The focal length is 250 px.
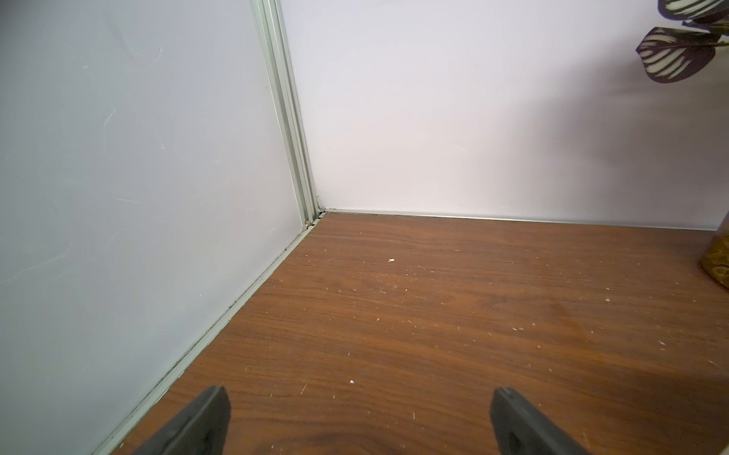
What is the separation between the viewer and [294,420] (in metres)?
0.201

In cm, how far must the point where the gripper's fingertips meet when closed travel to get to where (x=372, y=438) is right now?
12.1

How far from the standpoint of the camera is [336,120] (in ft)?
1.495

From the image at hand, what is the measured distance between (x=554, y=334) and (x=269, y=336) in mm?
286

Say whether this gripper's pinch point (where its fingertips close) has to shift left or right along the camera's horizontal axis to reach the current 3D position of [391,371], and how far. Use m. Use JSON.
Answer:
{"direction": "right", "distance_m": 0.023}

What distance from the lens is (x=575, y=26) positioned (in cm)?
32.0

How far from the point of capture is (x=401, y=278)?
1.086 ft

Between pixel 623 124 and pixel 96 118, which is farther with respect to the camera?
pixel 623 124

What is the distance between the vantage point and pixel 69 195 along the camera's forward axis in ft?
0.686

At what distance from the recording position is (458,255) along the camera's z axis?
1.187 ft

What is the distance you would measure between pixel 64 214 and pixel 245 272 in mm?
204

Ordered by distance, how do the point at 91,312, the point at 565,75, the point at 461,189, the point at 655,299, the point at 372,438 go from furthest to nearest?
the point at 461,189 → the point at 565,75 → the point at 655,299 → the point at 91,312 → the point at 372,438

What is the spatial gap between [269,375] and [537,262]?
0.341m

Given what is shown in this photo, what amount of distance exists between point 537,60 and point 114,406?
2.021 feet

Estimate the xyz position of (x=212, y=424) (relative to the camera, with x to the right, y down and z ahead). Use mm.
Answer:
(-49, 54, 82)

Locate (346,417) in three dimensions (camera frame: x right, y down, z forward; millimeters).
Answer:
(-15, 125, 199)

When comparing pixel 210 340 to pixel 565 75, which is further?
pixel 565 75

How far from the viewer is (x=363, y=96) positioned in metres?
0.425

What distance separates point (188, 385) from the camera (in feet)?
0.770

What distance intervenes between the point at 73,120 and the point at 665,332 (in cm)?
54.6

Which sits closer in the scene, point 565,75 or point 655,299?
point 655,299

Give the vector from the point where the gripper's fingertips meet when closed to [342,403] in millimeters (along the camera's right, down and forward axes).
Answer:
(-19, 69, 113)

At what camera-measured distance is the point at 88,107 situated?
21.6cm

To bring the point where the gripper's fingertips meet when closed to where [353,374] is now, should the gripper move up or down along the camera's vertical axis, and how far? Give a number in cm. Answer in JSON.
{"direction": "down", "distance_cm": 5.7}

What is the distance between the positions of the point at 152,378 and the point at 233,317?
97 mm

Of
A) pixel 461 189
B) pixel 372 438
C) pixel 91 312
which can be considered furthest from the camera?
pixel 461 189

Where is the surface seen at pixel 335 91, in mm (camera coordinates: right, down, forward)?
(-51, -247, 434)
